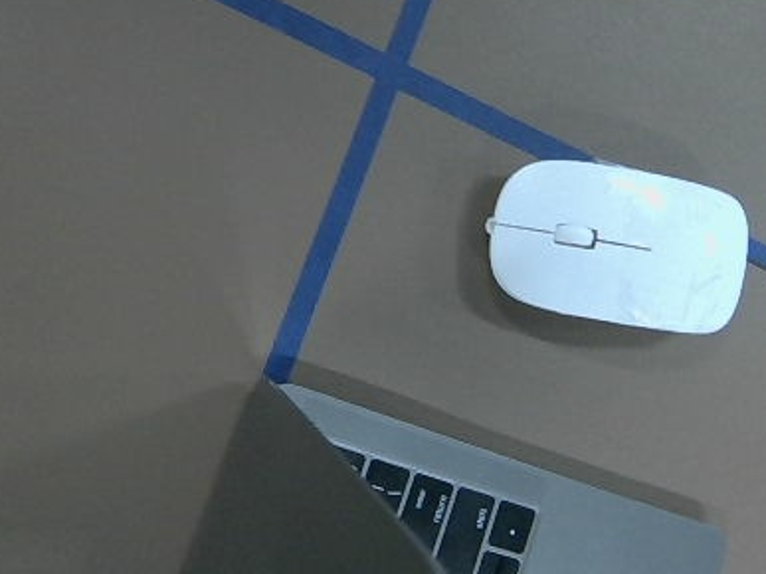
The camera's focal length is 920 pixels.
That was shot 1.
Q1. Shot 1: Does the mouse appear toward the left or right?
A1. right

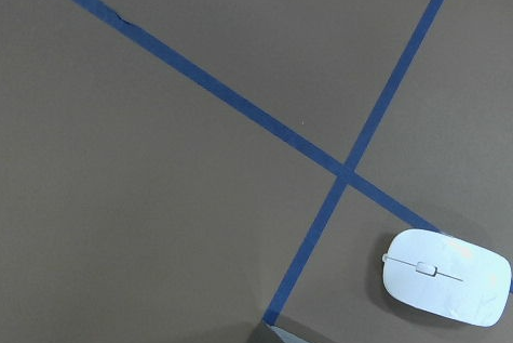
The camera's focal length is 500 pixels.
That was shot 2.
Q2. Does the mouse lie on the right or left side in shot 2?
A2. right

